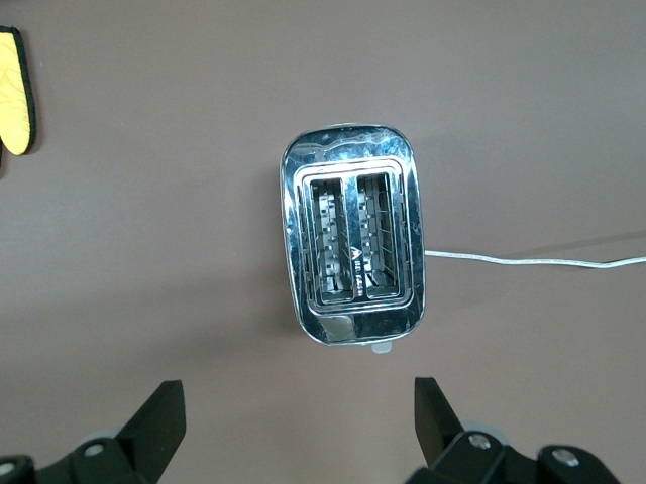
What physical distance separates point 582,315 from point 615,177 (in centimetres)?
22.4

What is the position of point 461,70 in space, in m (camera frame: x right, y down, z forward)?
(0.207, -0.265, 0.591)

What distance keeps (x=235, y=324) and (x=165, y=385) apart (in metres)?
0.48

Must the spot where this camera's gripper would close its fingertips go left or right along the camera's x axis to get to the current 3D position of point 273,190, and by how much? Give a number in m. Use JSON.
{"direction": "left", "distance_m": 0.070}

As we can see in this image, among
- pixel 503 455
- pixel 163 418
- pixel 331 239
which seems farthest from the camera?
pixel 331 239

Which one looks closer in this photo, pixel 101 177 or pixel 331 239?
pixel 331 239

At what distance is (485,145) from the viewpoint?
602 millimetres

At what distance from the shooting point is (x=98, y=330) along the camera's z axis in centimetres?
62.4

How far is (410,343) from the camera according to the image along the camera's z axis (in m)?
0.63

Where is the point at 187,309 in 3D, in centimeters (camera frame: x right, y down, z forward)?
(-22.1, 10.5, 62.3)

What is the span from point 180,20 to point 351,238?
43.7cm

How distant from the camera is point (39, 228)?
606 millimetres

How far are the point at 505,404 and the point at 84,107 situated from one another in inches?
32.36

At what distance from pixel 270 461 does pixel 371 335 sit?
36.5 cm

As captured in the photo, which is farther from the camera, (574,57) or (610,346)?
(610,346)

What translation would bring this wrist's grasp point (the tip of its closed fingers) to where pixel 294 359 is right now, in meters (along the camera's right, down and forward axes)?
(-0.040, 0.129, 0.470)

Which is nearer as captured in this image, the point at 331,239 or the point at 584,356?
the point at 331,239

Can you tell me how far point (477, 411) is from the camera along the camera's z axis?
64.6cm

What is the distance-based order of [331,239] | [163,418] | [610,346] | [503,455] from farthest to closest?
[610,346] > [331,239] > [163,418] > [503,455]

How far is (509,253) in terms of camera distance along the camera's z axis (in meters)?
0.62

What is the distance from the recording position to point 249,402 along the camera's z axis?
640 millimetres

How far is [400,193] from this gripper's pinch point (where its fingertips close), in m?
0.31

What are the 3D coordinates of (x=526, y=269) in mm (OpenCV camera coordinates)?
(322, 42, 622)

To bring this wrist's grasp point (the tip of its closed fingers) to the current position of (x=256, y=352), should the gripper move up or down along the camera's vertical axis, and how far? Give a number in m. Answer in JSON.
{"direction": "down", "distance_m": 0.117}

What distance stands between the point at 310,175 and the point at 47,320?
0.51 meters

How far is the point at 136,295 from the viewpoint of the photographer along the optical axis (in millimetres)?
620

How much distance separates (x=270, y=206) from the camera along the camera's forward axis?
1.997 ft
